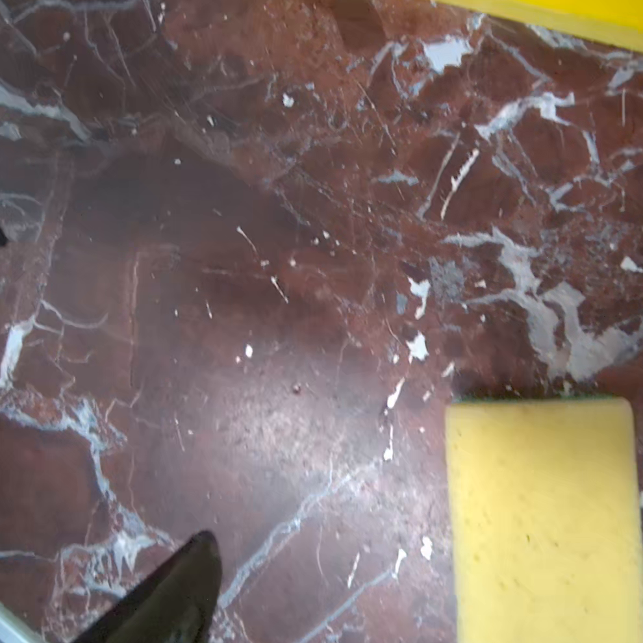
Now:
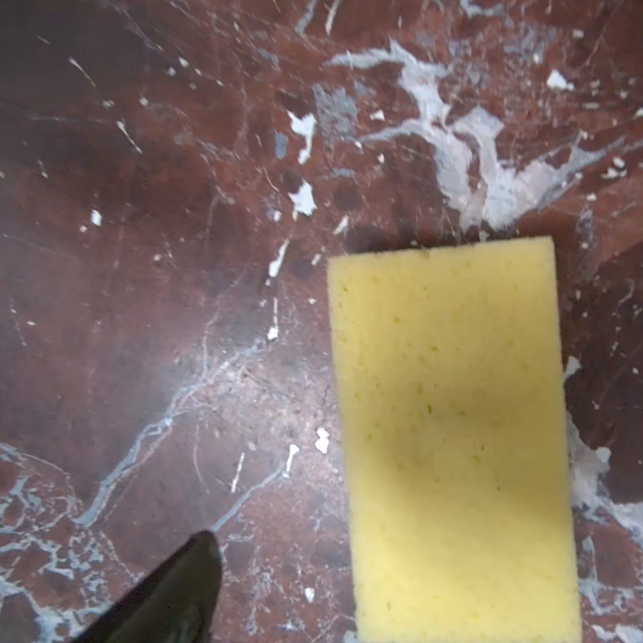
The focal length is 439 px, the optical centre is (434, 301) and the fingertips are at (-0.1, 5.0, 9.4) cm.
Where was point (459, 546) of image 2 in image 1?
out of view
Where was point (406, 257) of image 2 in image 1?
[509, 411]
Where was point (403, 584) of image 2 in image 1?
out of view
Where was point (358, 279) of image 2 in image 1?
[470, 427]
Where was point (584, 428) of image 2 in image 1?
out of view
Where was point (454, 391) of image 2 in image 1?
[549, 525]
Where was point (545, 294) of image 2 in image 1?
[626, 449]
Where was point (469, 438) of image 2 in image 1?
[561, 565]
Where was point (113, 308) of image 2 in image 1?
[259, 424]
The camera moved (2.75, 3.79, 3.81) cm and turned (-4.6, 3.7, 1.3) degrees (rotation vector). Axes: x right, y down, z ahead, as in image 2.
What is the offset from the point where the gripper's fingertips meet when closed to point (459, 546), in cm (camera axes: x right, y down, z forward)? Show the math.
Same point in image 1: out of view, so can't triangulate
Depth by eye ~ 14.0 cm
Right of the camera ~ 0.8 cm
Down from the camera ~ 7.3 cm
From the fingertips = (right, down, depth) - fingertips = (0.8, 7.3, 14.0) - (-0.1, 5.0, 9.4) = (0.9, 2.3, 4.6) cm
Between the fingers? no
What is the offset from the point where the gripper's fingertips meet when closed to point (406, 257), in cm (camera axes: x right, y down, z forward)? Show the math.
Same point in image 1: (509, 411)
Lens distortion: small, but non-square pixels can throw off triangulation
Depth by eye ~ 13.6 cm
Right of the camera = (x - centre x) * depth / focal length = (406 - 434) * 13.6 / 439 = -0.9 cm
Down from the camera = (y - centre y) * depth / focal length = (257 - 301) * 13.6 / 439 = -1.4 cm
From the fingertips = (right, down, depth) - fingertips = (-0.9, -1.4, 13.6) - (-0.1, 5.0, 9.4) = (-0.8, -6.4, 4.2) cm
Between the fingers? no
